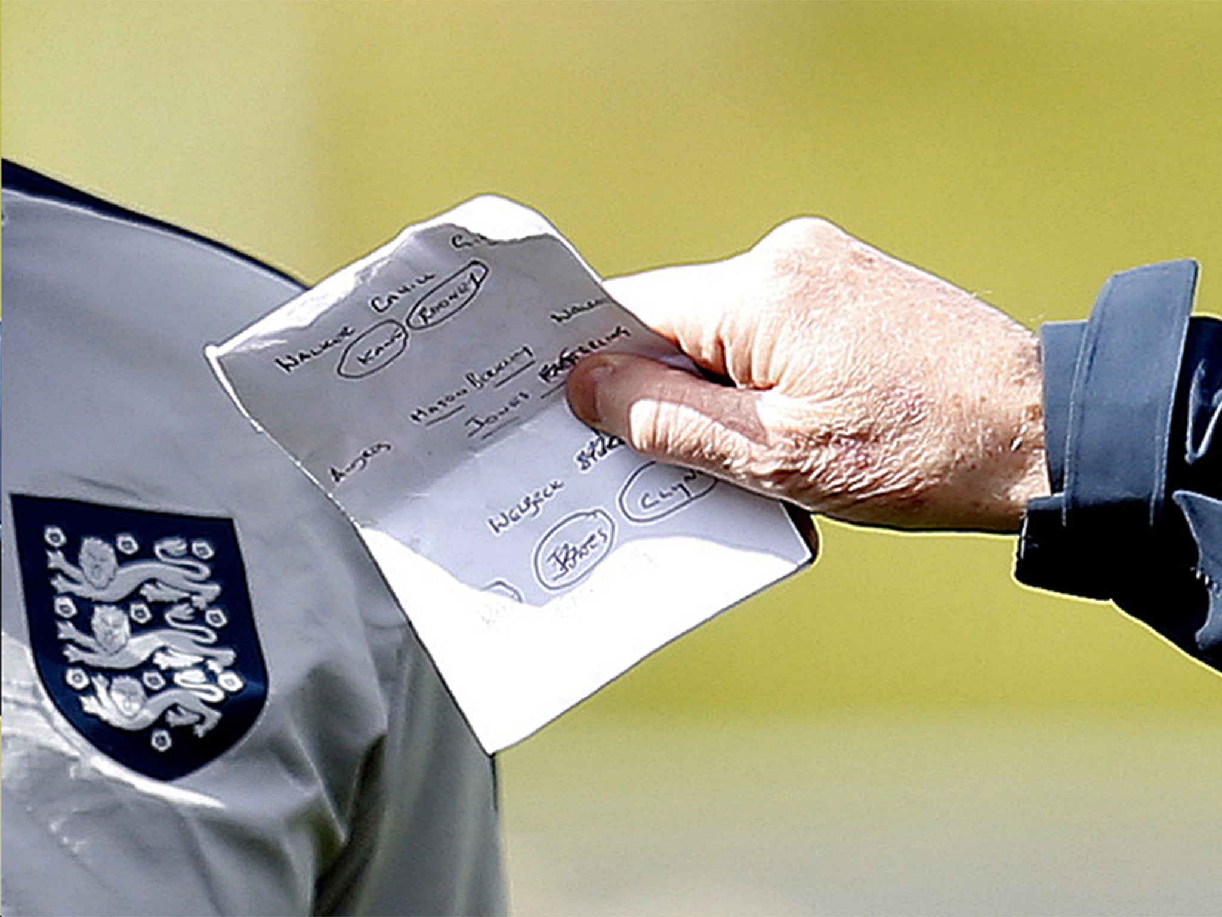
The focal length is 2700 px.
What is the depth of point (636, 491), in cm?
82.0
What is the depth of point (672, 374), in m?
0.829
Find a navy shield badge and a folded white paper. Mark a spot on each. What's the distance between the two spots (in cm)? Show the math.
Navy shield badge: at (142, 628), depth ~ 87.7 cm
Folded white paper: at (496, 461), depth ~ 82.4 cm
Offset in the image plane ~ 12.9 cm
Depth offset = 87.7 - 82.4 = 5.3 cm
Distance = sqrt(offset in the image plane**2 + depth offset**2) = sqrt(12.9**2 + 5.3**2) = 13.9 cm
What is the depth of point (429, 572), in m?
0.811
